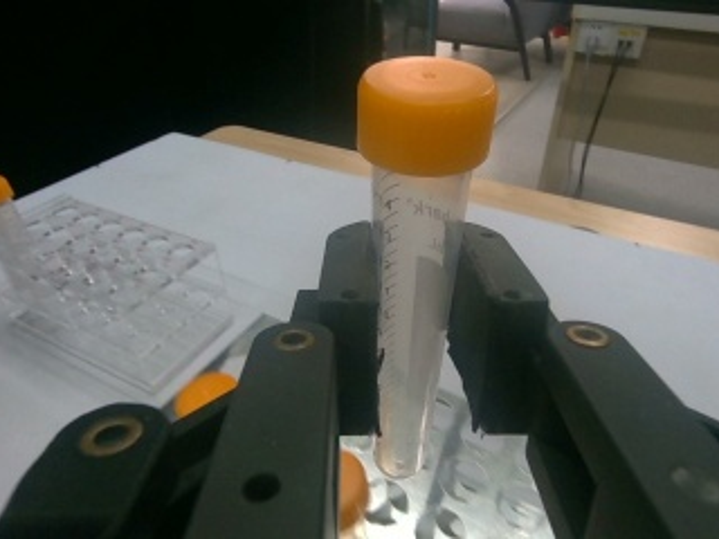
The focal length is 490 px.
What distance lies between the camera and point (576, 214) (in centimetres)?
52.5

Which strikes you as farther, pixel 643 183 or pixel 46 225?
pixel 643 183

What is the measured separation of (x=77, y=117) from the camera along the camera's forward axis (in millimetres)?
1151

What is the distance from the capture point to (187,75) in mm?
1413

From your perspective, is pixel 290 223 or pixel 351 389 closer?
pixel 351 389

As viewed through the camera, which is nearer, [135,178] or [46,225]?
[46,225]

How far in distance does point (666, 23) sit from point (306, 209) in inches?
50.03

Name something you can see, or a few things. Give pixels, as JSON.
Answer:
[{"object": "orange-capped tube", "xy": [416, 259]}]

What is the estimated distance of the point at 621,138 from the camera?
1.434 m

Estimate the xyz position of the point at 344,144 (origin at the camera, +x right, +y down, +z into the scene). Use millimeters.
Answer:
(-48, -431, 1693)

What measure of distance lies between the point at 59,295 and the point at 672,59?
1524mm

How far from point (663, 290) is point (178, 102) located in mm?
1376

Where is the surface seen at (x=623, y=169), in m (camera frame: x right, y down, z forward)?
(1.136, -0.430, 2.049)

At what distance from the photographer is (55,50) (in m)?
1.061

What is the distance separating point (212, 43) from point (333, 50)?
361mm

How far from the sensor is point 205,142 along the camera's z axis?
2.170 feet

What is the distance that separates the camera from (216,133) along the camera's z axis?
0.739 metres

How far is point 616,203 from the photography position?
5.930 ft
